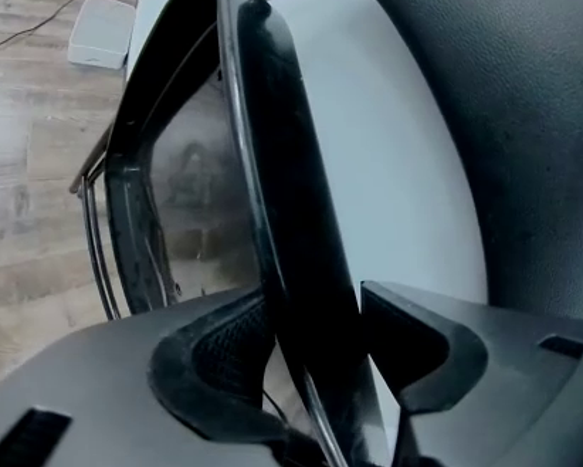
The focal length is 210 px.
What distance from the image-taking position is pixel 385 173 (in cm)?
13.1

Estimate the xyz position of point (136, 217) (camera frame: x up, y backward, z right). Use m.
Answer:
(0.016, -0.360, -0.284)

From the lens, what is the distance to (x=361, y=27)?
0.101m

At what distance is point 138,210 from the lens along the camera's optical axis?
1.175 ft

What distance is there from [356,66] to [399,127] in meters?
0.055

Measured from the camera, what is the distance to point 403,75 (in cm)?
10.1

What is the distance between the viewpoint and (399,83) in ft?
0.342

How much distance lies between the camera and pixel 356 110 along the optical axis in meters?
0.127

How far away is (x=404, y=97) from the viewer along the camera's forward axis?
0.348 feet

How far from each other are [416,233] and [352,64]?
0.129m

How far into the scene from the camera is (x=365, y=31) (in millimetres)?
101

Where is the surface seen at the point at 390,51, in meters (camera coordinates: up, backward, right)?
(0.118, -0.099, 0.065)

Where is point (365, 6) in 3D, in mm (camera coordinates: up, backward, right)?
(160, -93, 50)

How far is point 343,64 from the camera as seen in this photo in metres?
0.119
